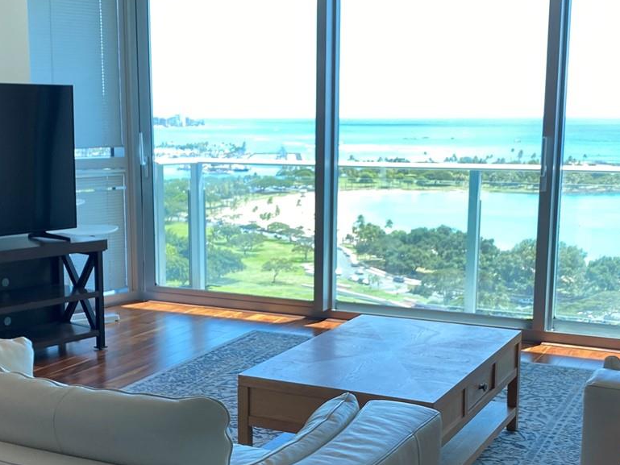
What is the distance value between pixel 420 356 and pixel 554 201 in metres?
2.22

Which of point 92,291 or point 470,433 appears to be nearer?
point 470,433

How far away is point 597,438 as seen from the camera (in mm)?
2563

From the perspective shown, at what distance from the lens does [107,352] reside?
5265mm

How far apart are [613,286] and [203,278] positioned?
2.78m

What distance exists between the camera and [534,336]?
18.4ft

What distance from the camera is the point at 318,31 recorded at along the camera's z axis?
6004 mm

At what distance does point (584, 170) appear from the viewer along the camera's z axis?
5447 millimetres

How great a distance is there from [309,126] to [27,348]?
12.4ft

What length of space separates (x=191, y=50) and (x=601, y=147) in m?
2.78

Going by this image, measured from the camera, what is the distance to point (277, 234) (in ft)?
20.9

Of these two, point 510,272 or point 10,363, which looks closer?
point 10,363

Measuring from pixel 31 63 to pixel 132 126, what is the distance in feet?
3.15

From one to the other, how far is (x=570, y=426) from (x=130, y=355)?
7.95 ft

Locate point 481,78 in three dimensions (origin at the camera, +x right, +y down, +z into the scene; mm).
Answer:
(1017, -910, 5703)

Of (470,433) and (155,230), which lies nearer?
(470,433)

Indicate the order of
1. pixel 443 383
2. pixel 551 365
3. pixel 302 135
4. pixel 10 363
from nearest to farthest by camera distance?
pixel 10 363
pixel 443 383
pixel 551 365
pixel 302 135

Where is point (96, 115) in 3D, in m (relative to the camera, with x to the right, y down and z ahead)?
(-1.44, -0.79, 6.33)

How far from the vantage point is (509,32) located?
5587mm

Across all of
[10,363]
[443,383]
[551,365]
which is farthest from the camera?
[551,365]

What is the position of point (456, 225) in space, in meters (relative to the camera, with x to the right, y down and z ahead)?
(0.90, -0.04, 5.86)

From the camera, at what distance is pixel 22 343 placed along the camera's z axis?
2656 mm

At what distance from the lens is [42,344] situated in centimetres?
499
